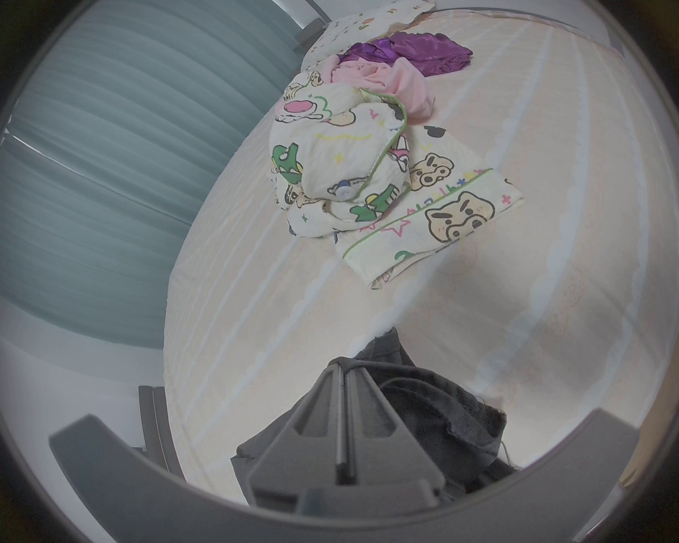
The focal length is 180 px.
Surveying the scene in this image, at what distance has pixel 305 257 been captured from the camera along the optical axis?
206 mm

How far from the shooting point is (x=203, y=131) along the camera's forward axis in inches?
33.68

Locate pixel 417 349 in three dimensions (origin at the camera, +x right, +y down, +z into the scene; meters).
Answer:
(0.054, 0.053, 0.115)

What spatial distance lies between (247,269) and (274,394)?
190mm

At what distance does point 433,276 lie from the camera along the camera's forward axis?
0.404ft

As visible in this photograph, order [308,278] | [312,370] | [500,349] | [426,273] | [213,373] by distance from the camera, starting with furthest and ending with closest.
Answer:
[213,373]
[308,278]
[312,370]
[426,273]
[500,349]

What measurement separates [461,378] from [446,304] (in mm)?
50

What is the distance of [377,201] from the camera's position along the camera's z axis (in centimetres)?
13.3

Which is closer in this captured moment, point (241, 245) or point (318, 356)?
point (318, 356)

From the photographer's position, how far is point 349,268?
0.546 ft

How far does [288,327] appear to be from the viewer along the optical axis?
7.45 inches

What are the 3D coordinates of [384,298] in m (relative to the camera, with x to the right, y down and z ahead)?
(0.035, 0.021, 0.139)

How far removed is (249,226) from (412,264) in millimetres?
305

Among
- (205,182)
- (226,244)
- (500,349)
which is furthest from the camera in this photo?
(205,182)

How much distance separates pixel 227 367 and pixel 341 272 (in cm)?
24.2

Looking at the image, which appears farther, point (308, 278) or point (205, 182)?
point (205, 182)

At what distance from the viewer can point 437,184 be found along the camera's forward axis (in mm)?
136

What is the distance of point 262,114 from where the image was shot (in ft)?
3.305

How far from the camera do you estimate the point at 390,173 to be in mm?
122

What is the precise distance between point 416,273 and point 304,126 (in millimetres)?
152

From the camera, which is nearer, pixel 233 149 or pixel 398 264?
pixel 398 264

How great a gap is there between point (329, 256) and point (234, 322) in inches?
7.74

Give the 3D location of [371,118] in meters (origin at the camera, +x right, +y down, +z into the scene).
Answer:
(0.027, -0.125, 0.122)
